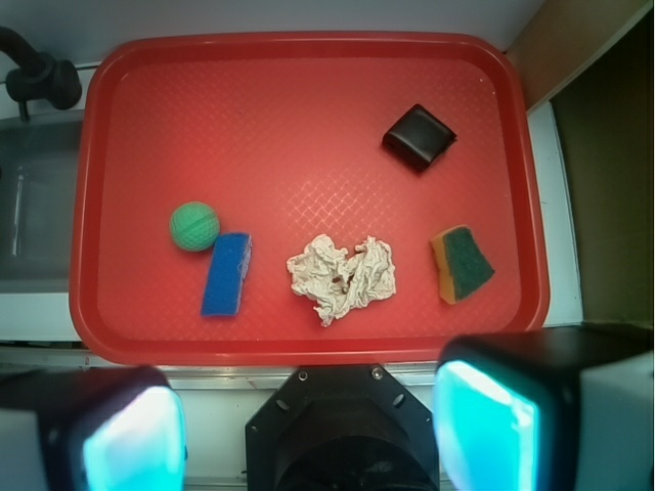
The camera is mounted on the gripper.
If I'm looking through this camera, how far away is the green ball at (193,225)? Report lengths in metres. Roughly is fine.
0.26 m
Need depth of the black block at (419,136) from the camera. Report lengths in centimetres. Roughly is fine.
28 cm
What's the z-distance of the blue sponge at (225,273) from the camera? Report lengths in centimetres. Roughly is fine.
27 cm
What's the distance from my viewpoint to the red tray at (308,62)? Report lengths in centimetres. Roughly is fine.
31 cm
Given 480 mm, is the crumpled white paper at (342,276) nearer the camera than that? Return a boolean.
True
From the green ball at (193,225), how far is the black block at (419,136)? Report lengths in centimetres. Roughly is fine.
20 cm
